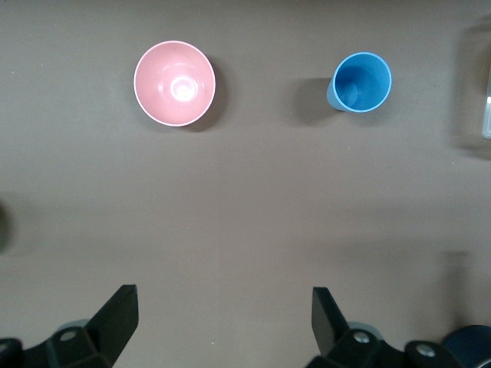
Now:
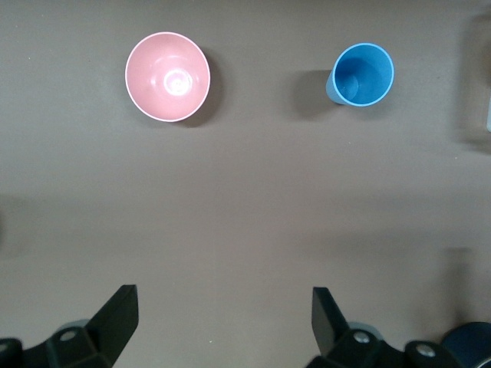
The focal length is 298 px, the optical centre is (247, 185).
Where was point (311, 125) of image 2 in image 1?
[312, 130]
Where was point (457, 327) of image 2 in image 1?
[456, 330]
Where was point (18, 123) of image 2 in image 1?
[28, 127]
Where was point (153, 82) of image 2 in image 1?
[160, 88]
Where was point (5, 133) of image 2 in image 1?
[16, 136]
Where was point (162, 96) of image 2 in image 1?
[168, 102]
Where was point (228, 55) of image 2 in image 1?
[232, 63]
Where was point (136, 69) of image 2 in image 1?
[145, 75]
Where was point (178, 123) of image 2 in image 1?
[183, 128]
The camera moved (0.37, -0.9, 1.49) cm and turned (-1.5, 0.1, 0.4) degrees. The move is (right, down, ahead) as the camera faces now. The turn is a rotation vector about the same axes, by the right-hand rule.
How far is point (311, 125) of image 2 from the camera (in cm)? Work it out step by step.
In image 1: (312, 130)
Lens distortion: small
Without the rotation = (312, 130) rotated by (1.5, -0.1, -0.4) degrees = (311, 121)
Disparity in y = 121 - 125 = -4 px, too small to triangulate
Depth: about 51.5 cm
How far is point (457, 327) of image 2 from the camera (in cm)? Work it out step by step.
In image 1: (456, 330)
Lens distortion: small
Without the rotation = (456, 330) rotated by (1.5, -0.1, -0.4) degrees = (454, 319)
Disparity in y = 319 - 327 = -8 px, too small to triangulate
Depth: about 56.4 cm
